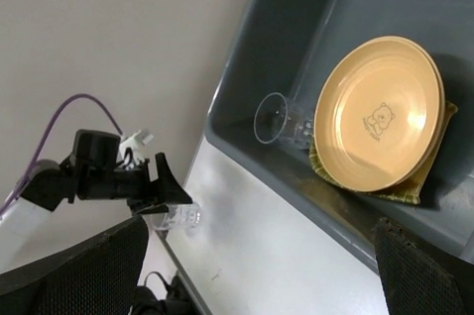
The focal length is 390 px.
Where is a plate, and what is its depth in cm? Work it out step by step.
Pixel: (382, 99)
Edges: (344, 185), (415, 43)
Size in pixels = sqrt((415 - 344)^2 + (185 - 43)^2) = 159 px
True size: about 19.7 cm
Depth = focal length * true size / size in pixels = 390 * 19.7 / 159 = 48.3 cm
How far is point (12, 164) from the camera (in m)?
0.838
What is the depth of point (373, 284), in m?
0.532
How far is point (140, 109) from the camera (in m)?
0.933
